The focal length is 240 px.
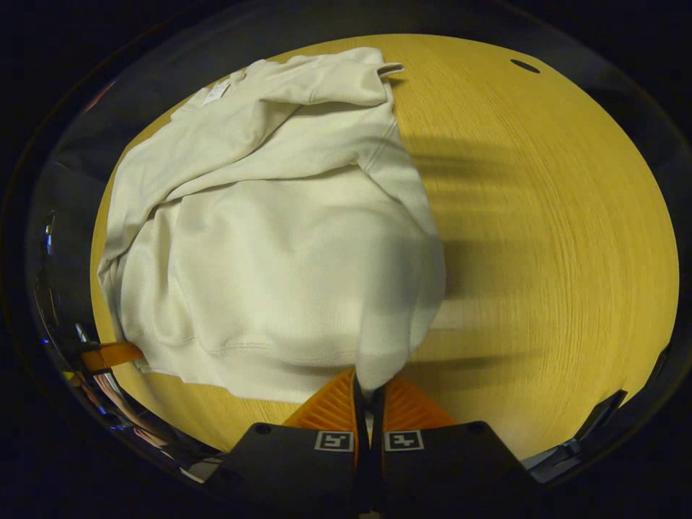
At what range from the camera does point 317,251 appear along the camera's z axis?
0.139 meters

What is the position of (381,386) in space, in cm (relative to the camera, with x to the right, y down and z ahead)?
(1.8, 8.0, 11.2)

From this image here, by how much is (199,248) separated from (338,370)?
5.51 inches

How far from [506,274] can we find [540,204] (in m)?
0.073

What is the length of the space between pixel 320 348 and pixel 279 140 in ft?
0.593

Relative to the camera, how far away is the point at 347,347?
0.421ft

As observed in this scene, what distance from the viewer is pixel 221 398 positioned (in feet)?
0.529

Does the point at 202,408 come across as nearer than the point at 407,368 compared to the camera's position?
No

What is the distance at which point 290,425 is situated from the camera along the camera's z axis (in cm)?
7.4

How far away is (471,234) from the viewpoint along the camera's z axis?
0.136m

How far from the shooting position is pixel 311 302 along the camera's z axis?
0.440 ft

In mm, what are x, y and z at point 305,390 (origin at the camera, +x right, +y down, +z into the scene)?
(-30, 102, 136)

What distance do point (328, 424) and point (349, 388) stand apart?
3.6cm

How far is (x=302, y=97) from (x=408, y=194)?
0.128 m

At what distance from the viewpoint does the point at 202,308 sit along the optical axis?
14.4 cm

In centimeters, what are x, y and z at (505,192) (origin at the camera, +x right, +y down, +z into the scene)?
(11.5, -5.7, 13.5)

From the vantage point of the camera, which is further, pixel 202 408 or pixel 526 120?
pixel 202 408

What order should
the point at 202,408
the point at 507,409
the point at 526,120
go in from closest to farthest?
the point at 507,409, the point at 526,120, the point at 202,408

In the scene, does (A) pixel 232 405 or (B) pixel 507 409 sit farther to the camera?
(A) pixel 232 405

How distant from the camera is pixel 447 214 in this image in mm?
143

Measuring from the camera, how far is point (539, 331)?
11.1 cm

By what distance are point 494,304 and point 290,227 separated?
5.66 inches

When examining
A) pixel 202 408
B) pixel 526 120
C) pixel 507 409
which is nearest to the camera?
pixel 507 409
